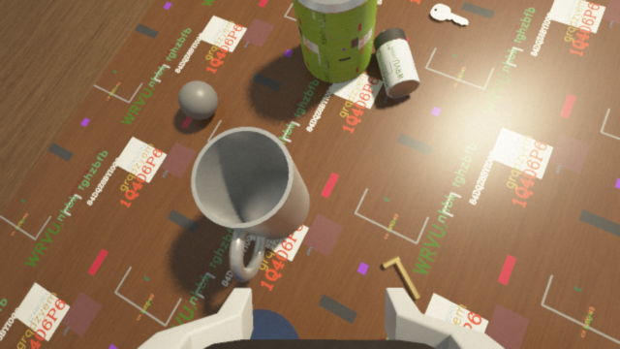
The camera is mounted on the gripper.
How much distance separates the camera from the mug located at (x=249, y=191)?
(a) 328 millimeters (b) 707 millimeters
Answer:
a
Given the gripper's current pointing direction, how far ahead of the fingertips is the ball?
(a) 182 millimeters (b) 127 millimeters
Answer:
a
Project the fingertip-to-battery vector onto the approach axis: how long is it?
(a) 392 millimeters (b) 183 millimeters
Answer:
b
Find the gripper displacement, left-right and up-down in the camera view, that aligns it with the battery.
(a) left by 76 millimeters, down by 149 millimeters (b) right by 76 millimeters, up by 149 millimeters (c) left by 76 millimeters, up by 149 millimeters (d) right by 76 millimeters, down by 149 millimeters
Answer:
b
